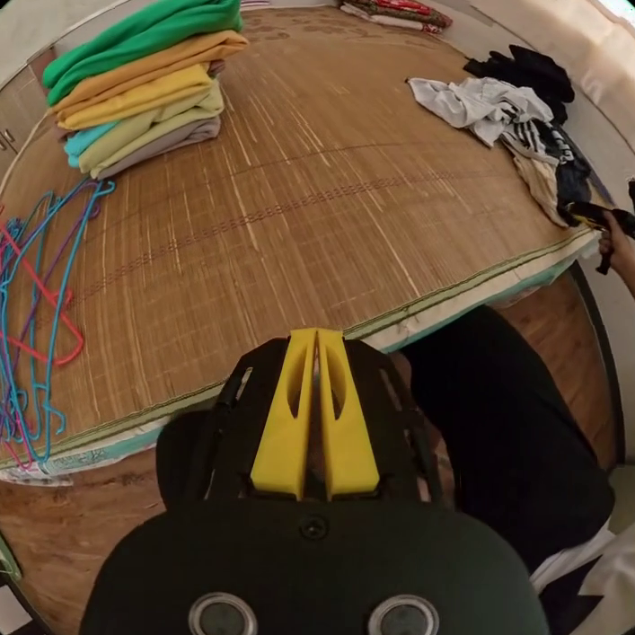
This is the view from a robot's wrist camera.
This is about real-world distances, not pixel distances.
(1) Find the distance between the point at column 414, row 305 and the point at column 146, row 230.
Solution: 35.4 cm or so.
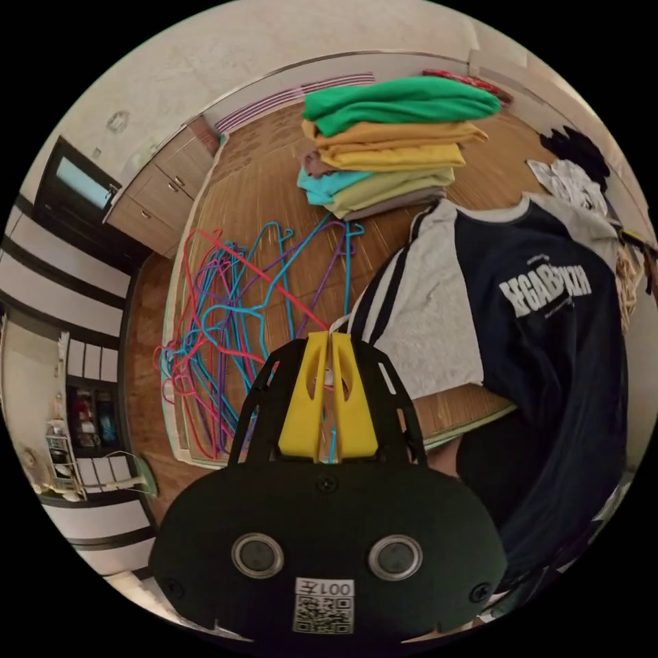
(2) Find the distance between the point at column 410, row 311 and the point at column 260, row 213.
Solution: 44.6 cm or so.
